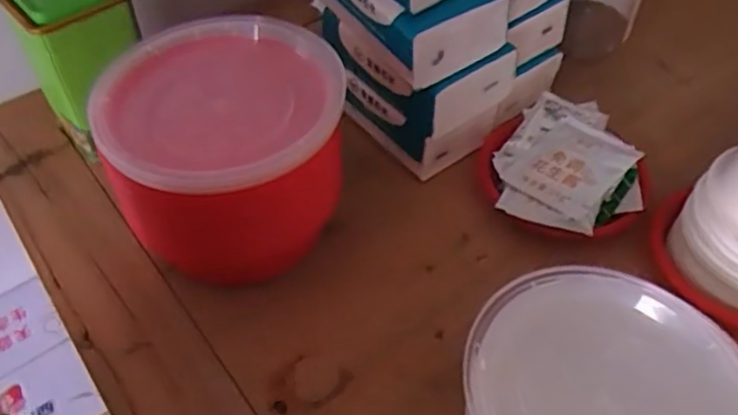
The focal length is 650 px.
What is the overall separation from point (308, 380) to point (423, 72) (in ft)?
0.802

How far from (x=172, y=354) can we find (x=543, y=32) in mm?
425

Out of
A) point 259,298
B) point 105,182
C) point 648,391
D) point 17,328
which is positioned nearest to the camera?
point 648,391

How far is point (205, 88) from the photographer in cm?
48.9

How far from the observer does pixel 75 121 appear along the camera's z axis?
576 millimetres

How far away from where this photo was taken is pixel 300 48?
501 millimetres

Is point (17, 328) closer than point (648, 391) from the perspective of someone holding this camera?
No

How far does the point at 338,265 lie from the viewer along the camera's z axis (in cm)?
54.0

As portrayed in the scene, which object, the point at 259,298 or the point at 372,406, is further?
the point at 259,298

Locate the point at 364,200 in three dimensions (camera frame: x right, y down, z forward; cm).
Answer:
(-0.4, -0.7, 59.7)

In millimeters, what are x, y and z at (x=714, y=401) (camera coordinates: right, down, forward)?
(201, 113, 385)

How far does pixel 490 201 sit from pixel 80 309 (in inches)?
13.61

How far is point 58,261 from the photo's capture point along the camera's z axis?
55.0 centimetres

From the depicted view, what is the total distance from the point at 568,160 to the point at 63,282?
1.419 feet

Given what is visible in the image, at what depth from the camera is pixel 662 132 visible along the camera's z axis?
0.647 m

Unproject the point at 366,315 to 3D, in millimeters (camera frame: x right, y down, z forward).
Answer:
(-2, 83, 506)

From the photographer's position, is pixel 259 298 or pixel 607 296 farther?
pixel 259 298

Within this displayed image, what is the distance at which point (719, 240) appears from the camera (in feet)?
1.547

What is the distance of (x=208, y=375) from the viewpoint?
46.9 centimetres

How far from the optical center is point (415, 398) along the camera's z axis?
1.489 ft

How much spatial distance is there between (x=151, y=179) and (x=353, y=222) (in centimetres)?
20.9

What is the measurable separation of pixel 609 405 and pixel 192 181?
287mm

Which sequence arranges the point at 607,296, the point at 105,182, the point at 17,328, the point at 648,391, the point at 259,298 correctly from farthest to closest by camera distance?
the point at 17,328 > the point at 105,182 > the point at 259,298 > the point at 607,296 > the point at 648,391
